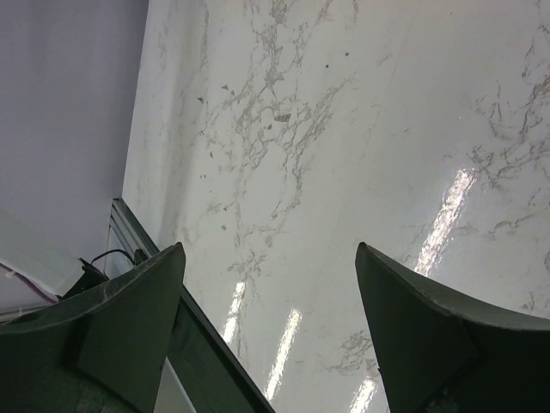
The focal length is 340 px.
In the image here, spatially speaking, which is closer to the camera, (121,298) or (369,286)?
(121,298)

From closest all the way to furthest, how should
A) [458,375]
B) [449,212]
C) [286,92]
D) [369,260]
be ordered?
[458,375]
[369,260]
[449,212]
[286,92]

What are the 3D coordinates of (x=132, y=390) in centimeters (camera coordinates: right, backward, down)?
(-4.0, -9.5, 5.2)

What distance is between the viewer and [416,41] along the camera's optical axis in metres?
0.247

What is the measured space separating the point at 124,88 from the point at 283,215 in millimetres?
568

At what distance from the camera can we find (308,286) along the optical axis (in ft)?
1.084

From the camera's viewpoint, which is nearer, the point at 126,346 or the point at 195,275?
the point at 126,346

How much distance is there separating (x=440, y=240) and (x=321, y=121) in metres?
0.150

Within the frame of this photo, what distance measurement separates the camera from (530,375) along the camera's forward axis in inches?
2.10

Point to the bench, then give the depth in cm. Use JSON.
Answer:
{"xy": [344, 129], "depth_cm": 29.7}

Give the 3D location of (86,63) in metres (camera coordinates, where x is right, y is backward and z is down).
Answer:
(-0.376, -0.669, -0.289)

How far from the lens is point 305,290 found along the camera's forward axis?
333 mm

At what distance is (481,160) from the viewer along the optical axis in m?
0.215

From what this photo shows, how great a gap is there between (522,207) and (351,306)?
15.0 cm

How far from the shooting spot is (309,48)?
32.7cm

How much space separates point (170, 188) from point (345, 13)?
15.43 inches

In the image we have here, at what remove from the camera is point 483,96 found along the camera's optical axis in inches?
8.41

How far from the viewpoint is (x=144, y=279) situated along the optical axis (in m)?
0.105
